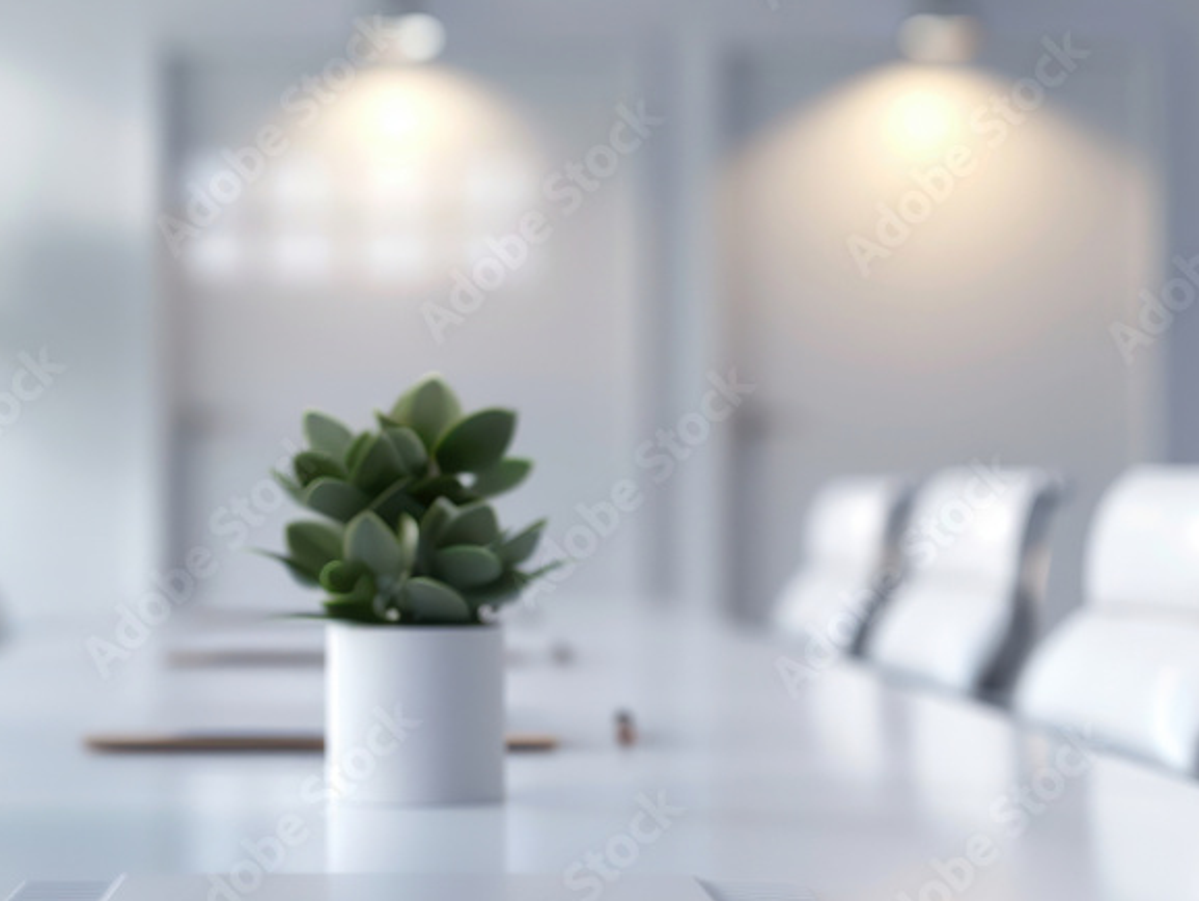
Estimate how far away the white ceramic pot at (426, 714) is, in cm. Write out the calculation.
Edge pixels: (412, 625), (412, 808)
Physical span ≈ 11.8 cm
Span in the image = 808 - 625 = 183 px
Focal length ≈ 1870 px
Distance = focal length · physical span / span in the image = 1870 · 11.8 / 183 = 120.6 cm
